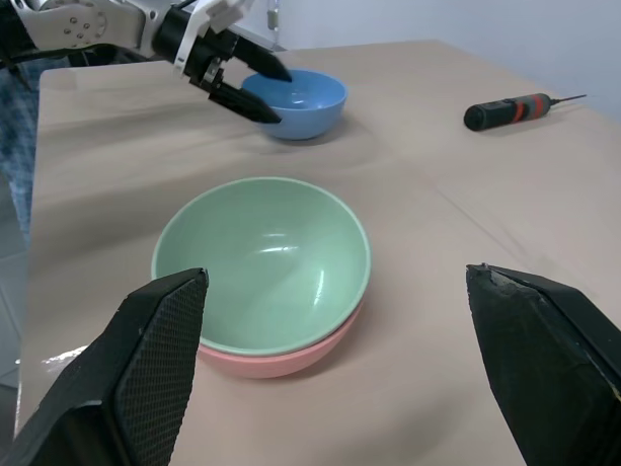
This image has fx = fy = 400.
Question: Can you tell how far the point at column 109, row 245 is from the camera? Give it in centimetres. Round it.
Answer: 33 centimetres

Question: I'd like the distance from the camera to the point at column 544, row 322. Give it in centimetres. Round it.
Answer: 7 centimetres

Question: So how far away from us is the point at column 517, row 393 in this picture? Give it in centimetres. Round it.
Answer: 8 centimetres

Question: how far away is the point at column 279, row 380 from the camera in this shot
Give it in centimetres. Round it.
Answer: 25 centimetres

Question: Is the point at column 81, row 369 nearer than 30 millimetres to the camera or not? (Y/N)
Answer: N

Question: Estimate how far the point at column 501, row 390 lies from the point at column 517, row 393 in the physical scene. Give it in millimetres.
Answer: 6 millimetres

